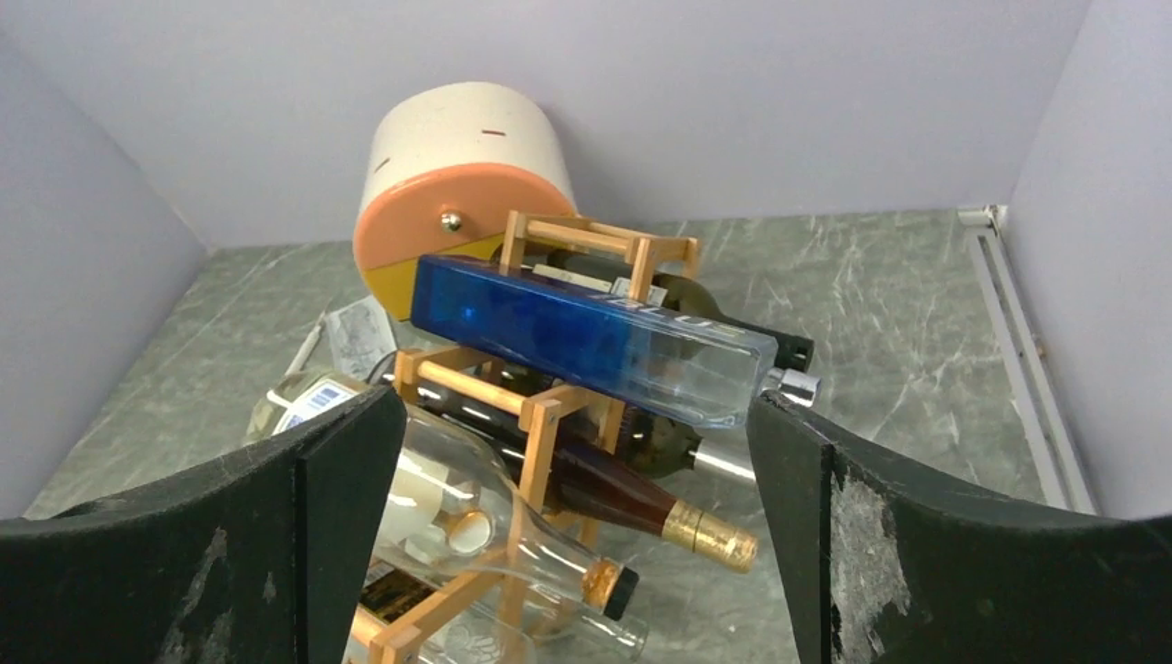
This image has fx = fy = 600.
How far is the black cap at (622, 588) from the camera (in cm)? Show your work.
Physical span ≈ 2.8 cm
Edge pixels: (610, 617), (632, 569)
Apparent span = sqrt((632 - 610)^2 + (617 - 569)^2) = 53 px
Distance = focal length * physical span / apparent span = 600 * 2.8 / 53 = 31.7 cm
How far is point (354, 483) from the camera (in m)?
0.121
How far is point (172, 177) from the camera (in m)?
0.895
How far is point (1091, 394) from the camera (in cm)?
53.2
